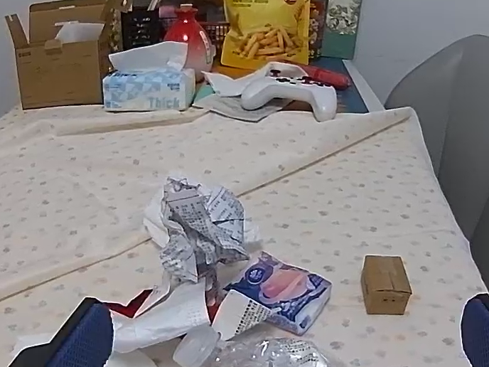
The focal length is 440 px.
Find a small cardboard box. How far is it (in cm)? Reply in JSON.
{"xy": [385, 285], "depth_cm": 32.7}
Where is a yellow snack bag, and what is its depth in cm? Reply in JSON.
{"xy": [266, 8], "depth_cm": 86.1}
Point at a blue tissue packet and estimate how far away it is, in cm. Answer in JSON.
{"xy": [284, 292], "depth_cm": 32.2}
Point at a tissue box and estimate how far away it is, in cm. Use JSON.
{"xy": [146, 89], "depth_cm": 64.7}
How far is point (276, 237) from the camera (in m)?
0.417
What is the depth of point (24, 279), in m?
0.324
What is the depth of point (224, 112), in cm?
67.3
